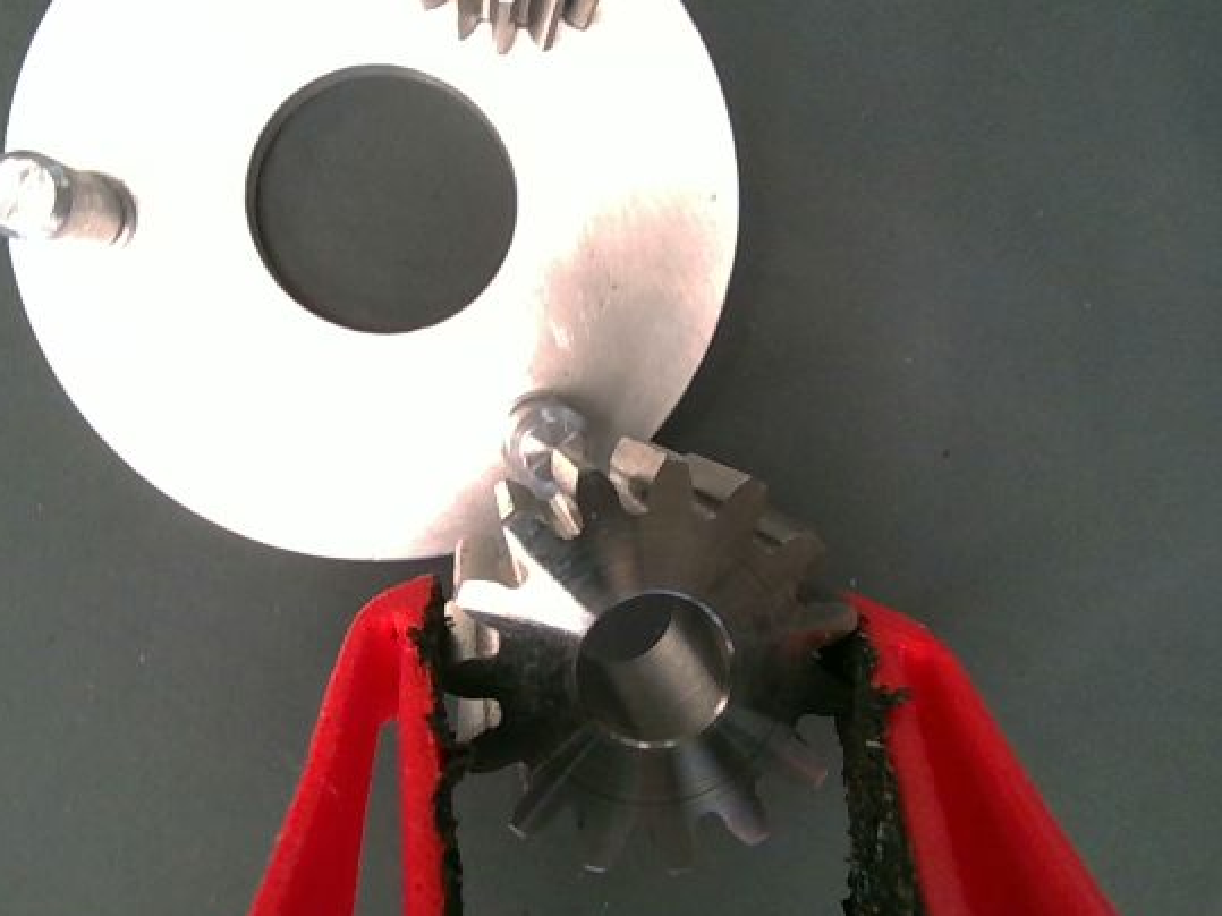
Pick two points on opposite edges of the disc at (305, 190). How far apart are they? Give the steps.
Physical span ~ 13.4 cm
Opposite edges: (20, 79), (707, 347)
Apparent span = sqrt((707 - 20)**2 + (347 - 79)**2) = 737 px
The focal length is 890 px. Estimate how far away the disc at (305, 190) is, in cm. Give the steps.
Distance = focal length * physical span / apparent span = 890 * 13.4 / 737 = 16.2 cm
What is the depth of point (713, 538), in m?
0.088
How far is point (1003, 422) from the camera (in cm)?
18.3
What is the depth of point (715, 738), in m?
0.085
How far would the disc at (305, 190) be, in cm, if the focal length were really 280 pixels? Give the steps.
Distance = focal length * physical span / apparent span = 280 * 13.4 / 737 = 5.1 cm
